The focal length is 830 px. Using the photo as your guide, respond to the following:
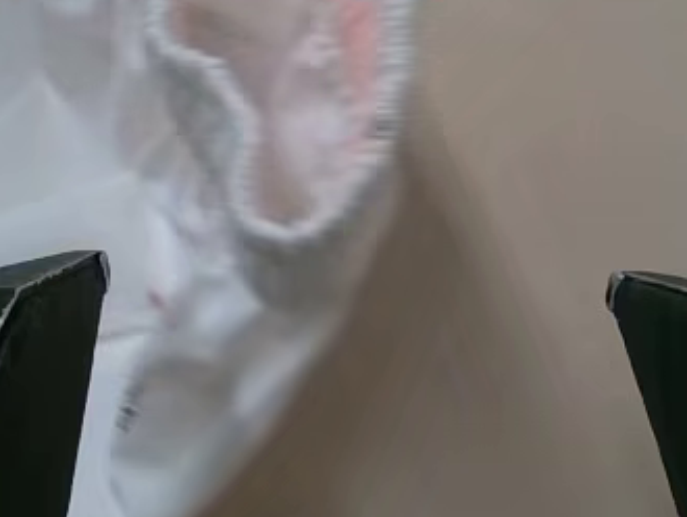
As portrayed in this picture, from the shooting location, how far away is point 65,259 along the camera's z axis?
97 mm

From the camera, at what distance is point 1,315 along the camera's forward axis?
0.07 m

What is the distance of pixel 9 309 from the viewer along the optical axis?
2.80 inches

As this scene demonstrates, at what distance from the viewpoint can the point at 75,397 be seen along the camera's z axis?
0.284ft
